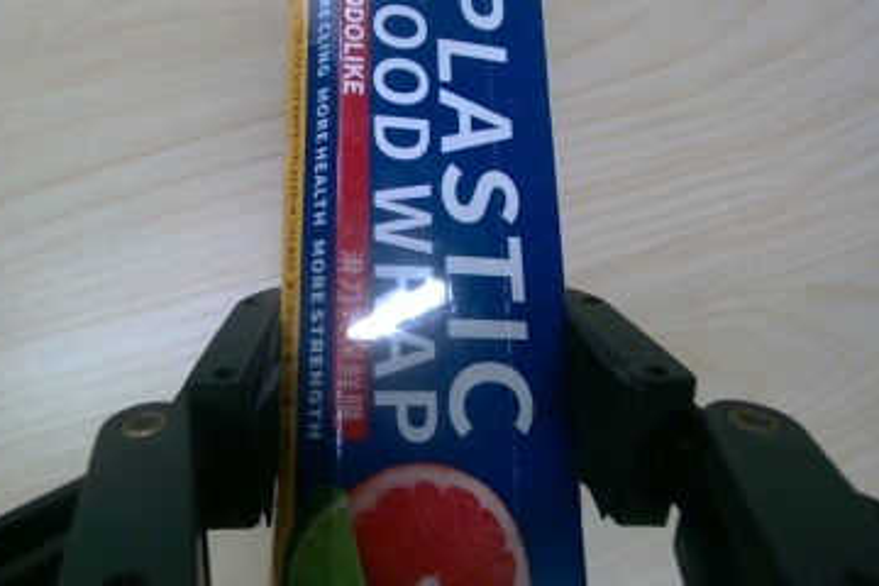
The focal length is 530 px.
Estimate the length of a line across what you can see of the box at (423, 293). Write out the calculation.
Actual size ≈ 4.8 cm
Edge pixels: (284, 293), (562, 293)
Apparent size = 562 - 284 = 278 px
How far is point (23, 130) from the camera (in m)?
0.170
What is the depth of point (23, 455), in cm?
15.9
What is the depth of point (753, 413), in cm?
6.8
